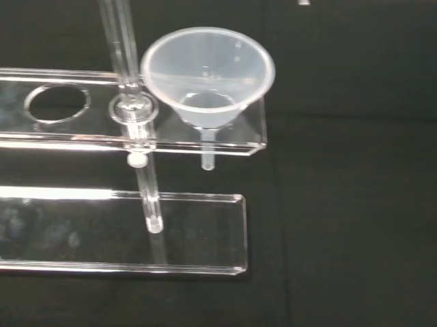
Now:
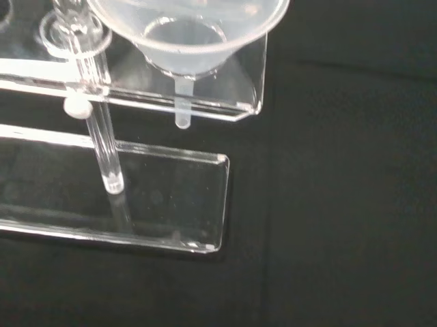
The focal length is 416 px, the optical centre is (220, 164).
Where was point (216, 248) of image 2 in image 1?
[243, 269]
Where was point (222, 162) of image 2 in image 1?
[239, 200]
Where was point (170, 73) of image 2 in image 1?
[199, 128]
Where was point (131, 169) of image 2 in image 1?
[167, 213]
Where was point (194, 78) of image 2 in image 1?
[215, 129]
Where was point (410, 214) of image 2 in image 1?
[402, 228]
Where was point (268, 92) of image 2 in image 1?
[271, 142]
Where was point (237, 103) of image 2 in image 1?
[248, 143]
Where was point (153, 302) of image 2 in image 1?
[196, 317]
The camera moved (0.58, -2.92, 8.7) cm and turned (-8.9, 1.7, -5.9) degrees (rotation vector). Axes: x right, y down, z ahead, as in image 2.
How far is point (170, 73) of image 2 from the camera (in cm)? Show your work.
In image 1: (199, 128)
Lens distortion: small
Corrected for the turn = (199, 128) rotated by (8.9, -1.7, 5.9) degrees = (193, 59)
Parallax in x = 193 - 170 = 23 px
Pixels from centre = 193 - 220 = -27 px
Depth = (focal length × move right - pixels from centre × move ahead) / parallax = (416 × 0.58 - (-27) × 8.7) / 23 = (241.28 - (-234.9)) / 23 = 476.18 / 23 = 20.7 cm
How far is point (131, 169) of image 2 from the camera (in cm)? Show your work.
In image 1: (167, 213)
Lens distortion: small
Corrected for the turn = (167, 213) rotated by (8.9, -1.7, 5.9) degrees = (153, 142)
Parallax in y = 142 - 169 = -27 px
Pixels from centre = 142 - 164 = -22 px
Depth = (focal length × move down - pixels from centre × move ahead) / parallax = (416 × (-2.92) - (-22) × 8.7) / (-27) = (-1214.72 - (-191.4)) / (-27) = -1023.32 / (-27) = 37.9 cm
